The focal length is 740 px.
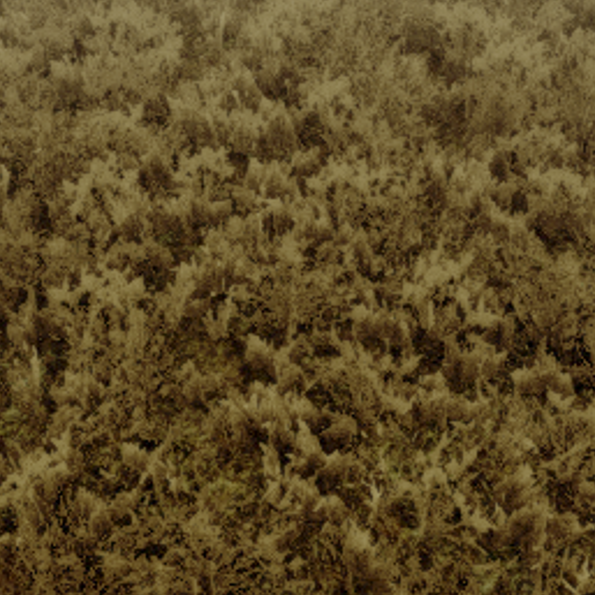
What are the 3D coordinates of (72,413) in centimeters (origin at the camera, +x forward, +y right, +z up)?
(393, -118, -57)

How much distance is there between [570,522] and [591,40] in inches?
162

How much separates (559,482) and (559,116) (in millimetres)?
2672

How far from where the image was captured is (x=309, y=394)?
14.0ft

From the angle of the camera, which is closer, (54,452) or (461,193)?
(54,452)

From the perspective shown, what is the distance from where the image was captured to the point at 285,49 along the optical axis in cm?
625

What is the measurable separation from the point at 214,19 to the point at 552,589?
5035 mm

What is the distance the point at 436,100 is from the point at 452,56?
24.4 inches

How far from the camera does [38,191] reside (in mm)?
4820

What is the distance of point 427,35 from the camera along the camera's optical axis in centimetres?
640

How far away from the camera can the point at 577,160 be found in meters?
5.28

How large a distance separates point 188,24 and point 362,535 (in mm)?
4916

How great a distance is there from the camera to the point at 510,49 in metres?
5.50

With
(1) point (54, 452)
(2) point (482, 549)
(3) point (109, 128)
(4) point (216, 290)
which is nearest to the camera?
(2) point (482, 549)

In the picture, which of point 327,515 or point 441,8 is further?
point 441,8

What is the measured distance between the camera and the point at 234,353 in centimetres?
440

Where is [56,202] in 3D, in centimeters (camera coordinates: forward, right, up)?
(485, -164, 65)

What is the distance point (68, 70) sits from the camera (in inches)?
227

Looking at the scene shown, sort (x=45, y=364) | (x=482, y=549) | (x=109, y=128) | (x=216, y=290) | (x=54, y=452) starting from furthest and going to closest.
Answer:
(x=109, y=128) > (x=216, y=290) > (x=45, y=364) > (x=54, y=452) > (x=482, y=549)

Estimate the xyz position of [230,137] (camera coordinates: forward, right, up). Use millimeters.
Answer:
(5240, -494, 1173)

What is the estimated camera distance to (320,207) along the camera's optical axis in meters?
4.71

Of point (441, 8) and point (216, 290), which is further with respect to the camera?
point (441, 8)

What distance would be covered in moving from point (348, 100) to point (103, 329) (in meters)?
2.37
